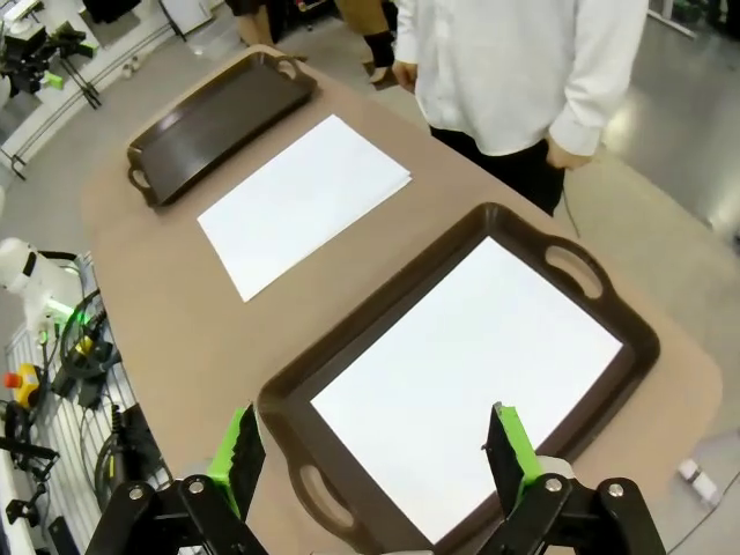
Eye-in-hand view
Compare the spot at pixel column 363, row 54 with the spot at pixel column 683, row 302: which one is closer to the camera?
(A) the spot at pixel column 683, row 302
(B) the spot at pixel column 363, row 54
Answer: (A) the spot at pixel column 683, row 302
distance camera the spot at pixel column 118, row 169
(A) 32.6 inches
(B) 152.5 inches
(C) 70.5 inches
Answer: (A) 32.6 inches
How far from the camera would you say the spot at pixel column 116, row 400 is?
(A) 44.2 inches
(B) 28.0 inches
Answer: (B) 28.0 inches
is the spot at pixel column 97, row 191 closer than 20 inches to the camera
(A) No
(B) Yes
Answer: (A) No
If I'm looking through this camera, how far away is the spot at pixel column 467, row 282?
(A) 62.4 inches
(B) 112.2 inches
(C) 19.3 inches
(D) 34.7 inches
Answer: (C) 19.3 inches
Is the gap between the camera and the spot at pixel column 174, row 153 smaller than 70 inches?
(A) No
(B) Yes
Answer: (B) Yes
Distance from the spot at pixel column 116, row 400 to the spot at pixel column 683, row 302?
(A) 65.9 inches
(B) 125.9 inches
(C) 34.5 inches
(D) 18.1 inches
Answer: (A) 65.9 inches
